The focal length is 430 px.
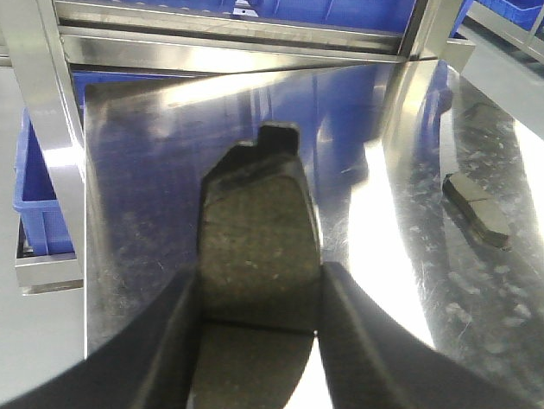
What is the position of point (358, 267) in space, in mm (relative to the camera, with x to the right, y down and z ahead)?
(83, 60, 414)

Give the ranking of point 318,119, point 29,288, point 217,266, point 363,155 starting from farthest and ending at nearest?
point 29,288 → point 318,119 → point 363,155 → point 217,266

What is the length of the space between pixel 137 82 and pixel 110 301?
1.206 ft

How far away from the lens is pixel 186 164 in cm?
49.5

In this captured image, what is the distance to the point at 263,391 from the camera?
119mm

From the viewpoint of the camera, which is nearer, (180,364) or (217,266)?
(180,364)

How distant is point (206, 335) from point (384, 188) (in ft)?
1.366

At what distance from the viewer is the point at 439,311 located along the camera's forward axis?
0.391 m

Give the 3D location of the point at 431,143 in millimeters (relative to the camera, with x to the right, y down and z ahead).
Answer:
(215, -83, 581)

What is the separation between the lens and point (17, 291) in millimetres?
1046

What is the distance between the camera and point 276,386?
0.395 feet

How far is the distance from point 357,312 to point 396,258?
352 millimetres

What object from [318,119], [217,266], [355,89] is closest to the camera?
[217,266]

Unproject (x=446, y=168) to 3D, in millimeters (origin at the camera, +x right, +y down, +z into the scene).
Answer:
(220, -46, 544)

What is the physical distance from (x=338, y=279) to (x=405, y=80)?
2.200 ft

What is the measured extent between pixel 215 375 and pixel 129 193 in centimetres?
36.6

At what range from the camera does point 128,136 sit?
522 mm

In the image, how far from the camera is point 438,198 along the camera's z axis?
500 millimetres

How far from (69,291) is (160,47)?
709 mm

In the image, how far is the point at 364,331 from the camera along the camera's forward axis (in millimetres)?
84

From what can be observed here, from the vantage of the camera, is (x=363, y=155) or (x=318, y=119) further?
(x=318, y=119)

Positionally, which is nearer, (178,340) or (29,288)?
(178,340)

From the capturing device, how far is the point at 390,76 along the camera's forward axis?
0.713 metres
